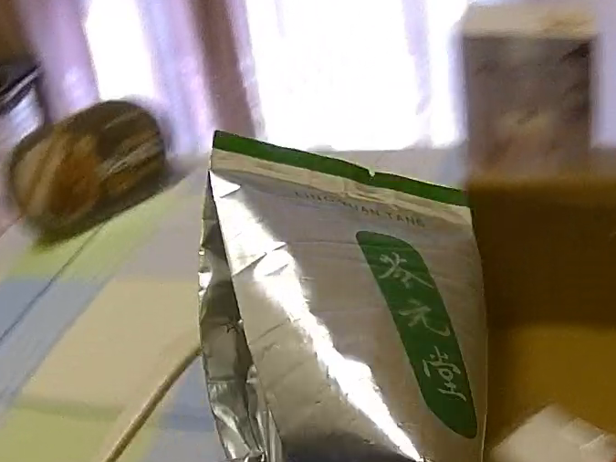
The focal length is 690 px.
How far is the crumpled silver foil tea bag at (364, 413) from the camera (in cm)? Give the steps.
Real size ≈ 5.5 cm
Opposite edges: (212, 408), (483, 417)
Size in pixels = √((483 - 212)² + (417 - 408)²) = 271 px
Distance = focal length · real size / size in pixels = 690 · 5.5 / 271 = 14.0 cm
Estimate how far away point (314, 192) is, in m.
0.16
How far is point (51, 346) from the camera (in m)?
0.59
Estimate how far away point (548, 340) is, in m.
0.51
